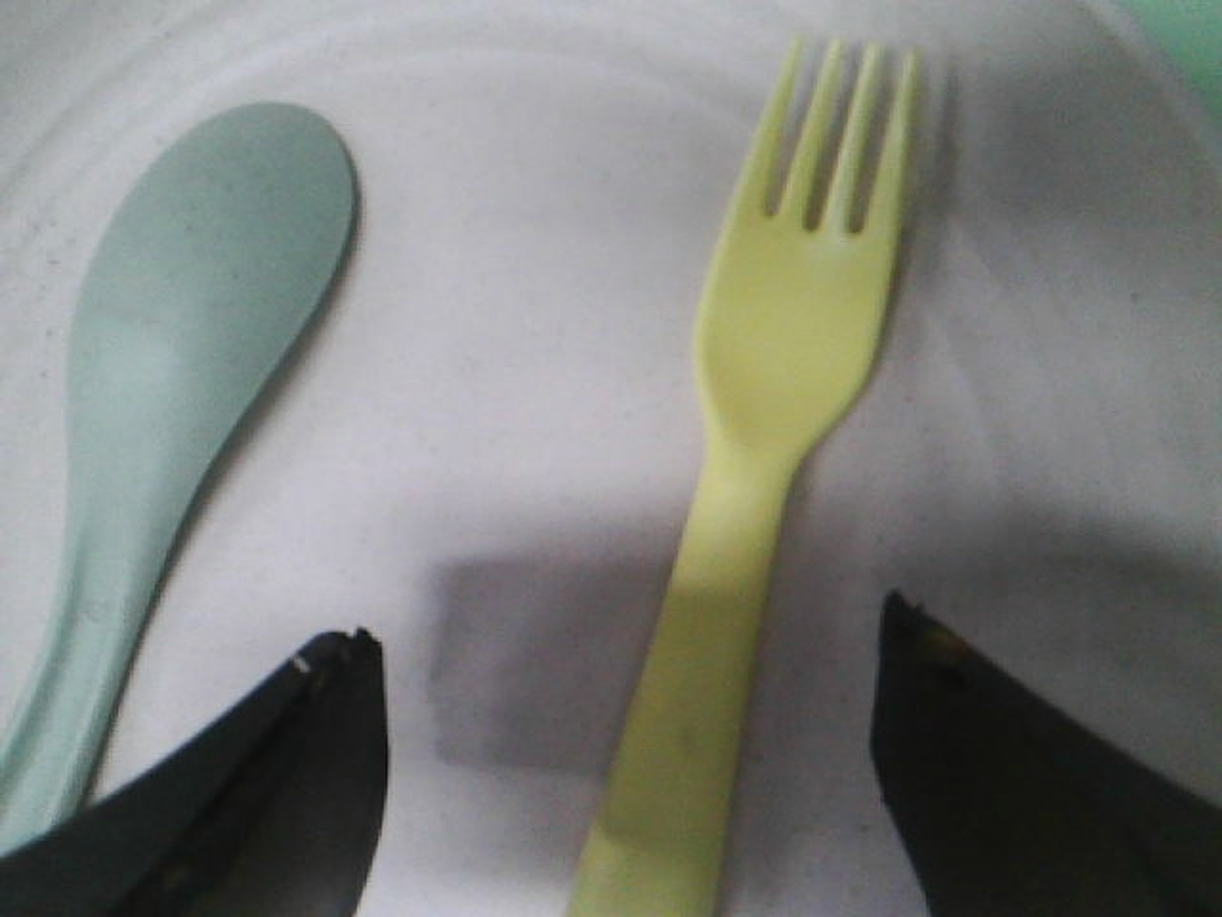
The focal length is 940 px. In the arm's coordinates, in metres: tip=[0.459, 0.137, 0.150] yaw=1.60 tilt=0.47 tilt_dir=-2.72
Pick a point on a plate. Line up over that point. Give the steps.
Plate: pixel (461, 482)
Going straight down, the gripper lands at: (653, 668)
Error right in the picture ≈ -0.031 m
Error up in the picture ≈ 0.028 m
Picture right, in the arm's axes = (cos(yaw), sin(yaw)) = (cos(1.60), sin(1.60)) = (-0.029, 1.000)
Picture up, in the arm's axes = (-sin(yaw), cos(yaw)) = (-1.000, -0.029)
Move = error right * picture right + error up * picture up = -0.031 * (-0.029, 1.000) + 0.028 * (-1.000, -0.029) = (-0.027, -0.032) m
New position = tip + move = (0.459, 0.137) + (-0.027, -0.032) = (0.432, 0.105) m
Length of the move = sqrt((-0.027)^2 + (-0.032)^2) = 0.042 m
Lined up before the move (within 0.02 m)? 0.042 >= 0.02, so no
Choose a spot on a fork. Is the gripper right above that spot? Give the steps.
Fork: pixel (804, 262)
Going straight down, the gripper lands at: (653, 668)
Error right in the picture ≈ 0.024 m
Error up in the picture ≈ 0.057 m
Picture right, in the arm's axes = (cos(yaw), sin(yaw)) = (cos(1.60), sin(1.60)) = (-0.029, 1.000)
Picture up, in the arm's axes = (-sin(yaw), cos(yaw)) = (-1.000, -0.029)
Move = error right * picture right + error up * picture up = 0.024 * (-0.029, 1.000) + 0.057 * (-1.000, -0.029) = (-0.058, 0.022) m
New position = tip + move = (0.459, 0.137) + (-0.058, 0.022) = (0.401, 0.159) m
Length of the move = sqrt((-0.058)^2 + 0.022^2) = 0.062 m
Lined up (within 0.02 m)? 0.062 >= 0.02, so no
